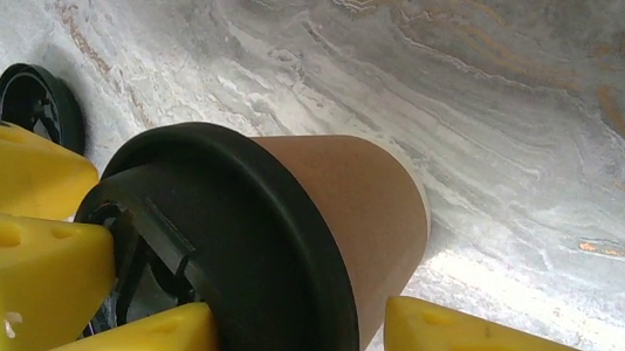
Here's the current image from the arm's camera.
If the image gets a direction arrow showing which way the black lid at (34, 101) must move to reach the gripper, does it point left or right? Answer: right
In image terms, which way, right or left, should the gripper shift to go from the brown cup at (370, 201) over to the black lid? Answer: left
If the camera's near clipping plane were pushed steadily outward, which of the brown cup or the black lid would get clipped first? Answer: the brown cup
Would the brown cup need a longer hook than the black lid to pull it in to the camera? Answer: no
